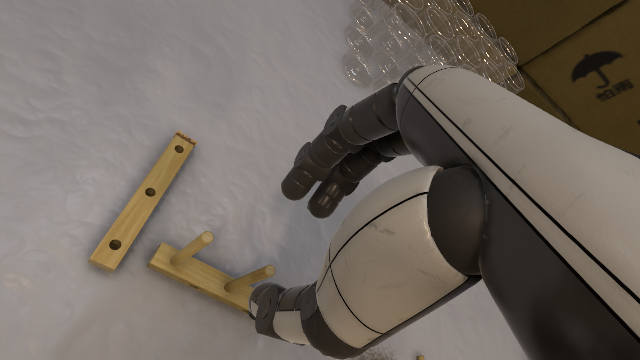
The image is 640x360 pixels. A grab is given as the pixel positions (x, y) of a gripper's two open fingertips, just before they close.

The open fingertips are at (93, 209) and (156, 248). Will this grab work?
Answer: No

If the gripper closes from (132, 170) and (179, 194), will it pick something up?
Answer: Yes

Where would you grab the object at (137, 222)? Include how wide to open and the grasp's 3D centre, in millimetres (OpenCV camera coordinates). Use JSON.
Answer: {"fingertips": [[124, 184], [169, 208]], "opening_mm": 42, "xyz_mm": [-155, 15, 330]}

